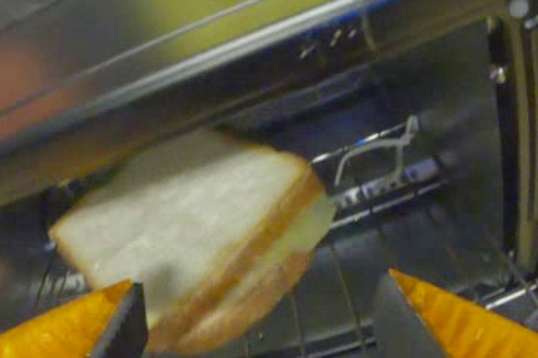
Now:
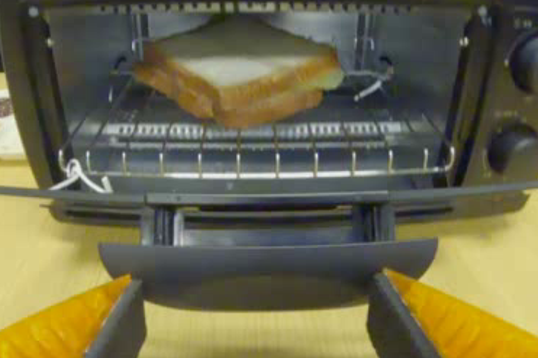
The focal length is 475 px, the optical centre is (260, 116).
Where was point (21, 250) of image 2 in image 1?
out of view
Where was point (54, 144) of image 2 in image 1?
out of view
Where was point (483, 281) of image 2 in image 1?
out of view
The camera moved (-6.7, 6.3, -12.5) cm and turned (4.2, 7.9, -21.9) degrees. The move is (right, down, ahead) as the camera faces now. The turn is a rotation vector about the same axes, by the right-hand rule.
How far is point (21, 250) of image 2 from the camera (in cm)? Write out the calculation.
In image 1: out of view, so can't triangulate
Depth: about 28.3 cm
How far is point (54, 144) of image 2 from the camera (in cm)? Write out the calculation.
In image 1: out of view, so can't triangulate
Depth: about 25.7 cm
